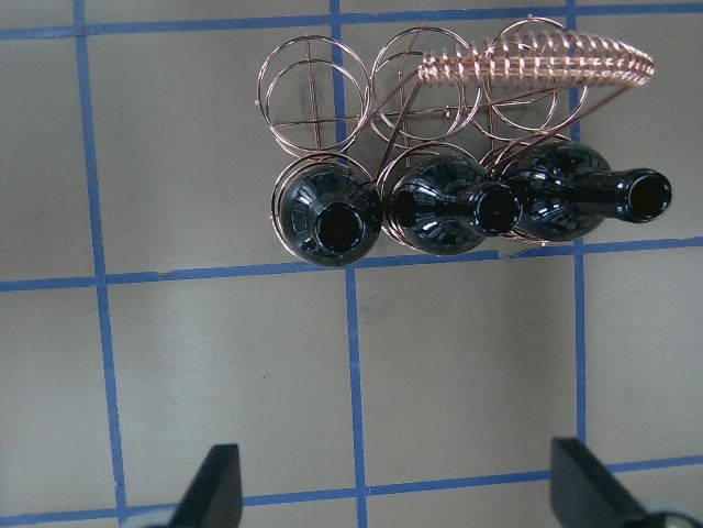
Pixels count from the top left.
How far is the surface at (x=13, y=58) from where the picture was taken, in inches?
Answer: 18.7 in.
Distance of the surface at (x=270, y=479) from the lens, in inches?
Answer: 20.6 in.
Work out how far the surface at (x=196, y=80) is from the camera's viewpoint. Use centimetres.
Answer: 48.8 cm.
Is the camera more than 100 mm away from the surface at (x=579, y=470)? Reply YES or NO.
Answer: YES.
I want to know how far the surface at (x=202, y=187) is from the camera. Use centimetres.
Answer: 49.6 cm.
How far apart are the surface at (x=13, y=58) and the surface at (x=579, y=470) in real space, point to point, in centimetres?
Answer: 57.0 cm.
